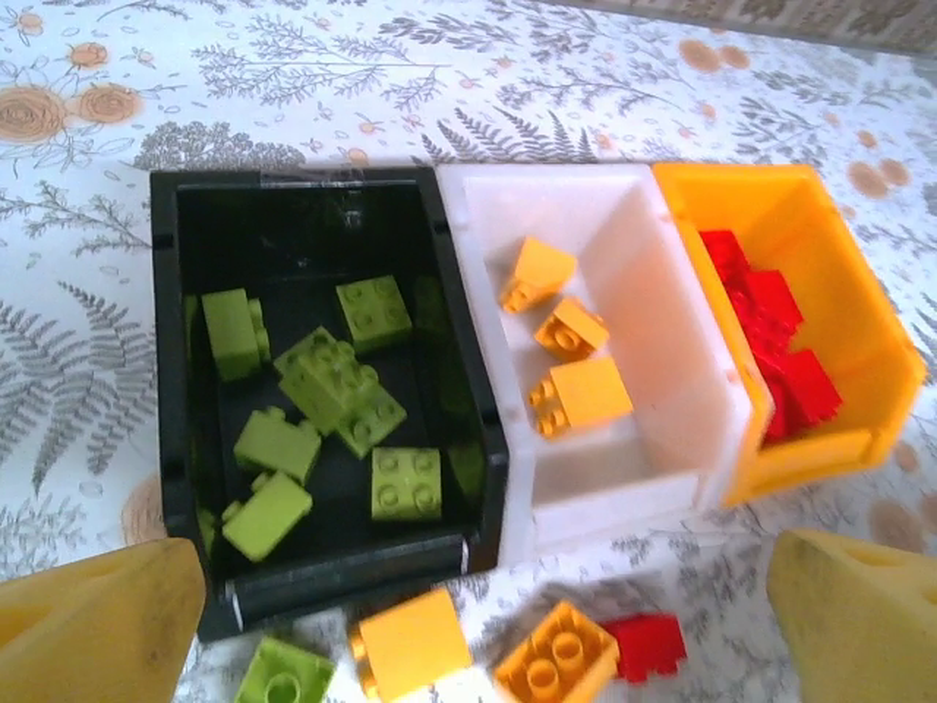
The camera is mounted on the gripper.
Along the line the hand is pointing, how far ahead of the fingertips does the orange lego at (567, 659) lie? Measure in inches.
Answer: 3.6
teleop check: sideways distance from claw to the green brick at (274, 445)? Measure in inches. Positive means right.
Answer: -3.4
Project the fingertip-to-green lego at (404, 475) vector onto the approach axis: how long is it? Measure in inches.
Answer: 5.6
How far should you strafe to line up with the orange lego at (567, 659)? Measure in inches. Count right as positive.
Answer: 1.5
How much more must the gripper move forward for its fingers to be level with the green brick at (274, 445)? Measure in inches.
Answer: 5.1
